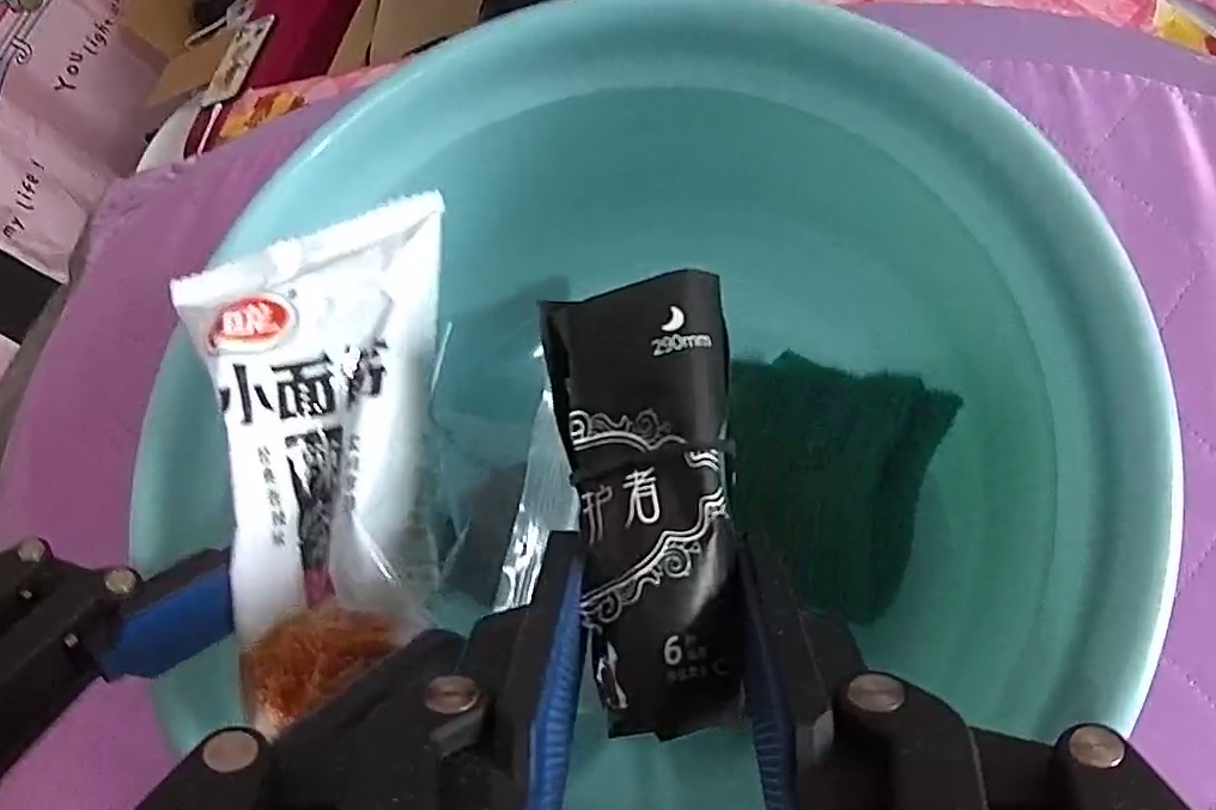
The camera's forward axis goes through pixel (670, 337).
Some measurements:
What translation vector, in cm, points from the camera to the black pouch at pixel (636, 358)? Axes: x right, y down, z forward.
[-0.4, -0.1, 12.3]

